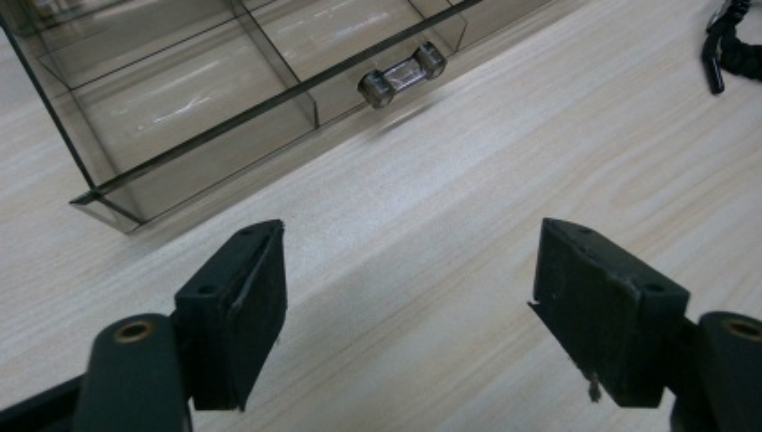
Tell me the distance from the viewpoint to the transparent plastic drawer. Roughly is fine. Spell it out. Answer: Fifteen centimetres
